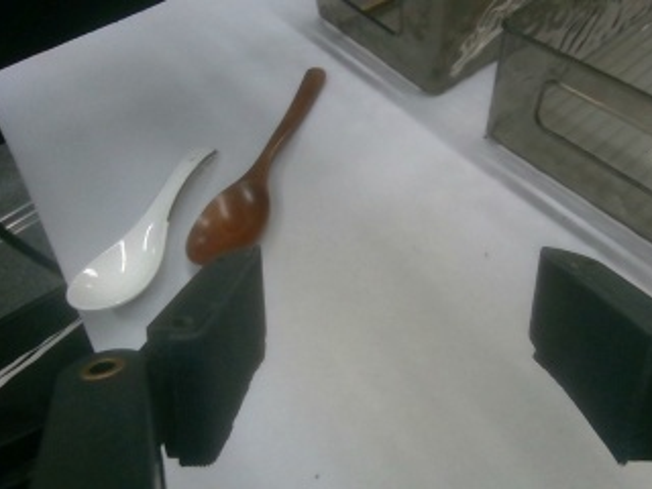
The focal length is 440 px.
[request] How far away from the viewer does point 21,155 sit, in cm? Roughly is fine.
[reply] 34
[request] Estimate the distance that separates point 406,288 and point 408,135. [cm] Roughly is fine.
[reply] 11
[request] Tell me how far it is between point 288,45 and point 21,155. [cm] Roughly is fine.
[reply] 22
[request] What's the distance from my viewpoint to point 206,333, in cm? Roughly is fine.
[reply] 7
[request] What's the camera depth reading for point 109,322, in cm? Roughly is fine.
[reply] 25
[request] quick q: point 288,45 under 61 cm from the cam?
[reply] yep
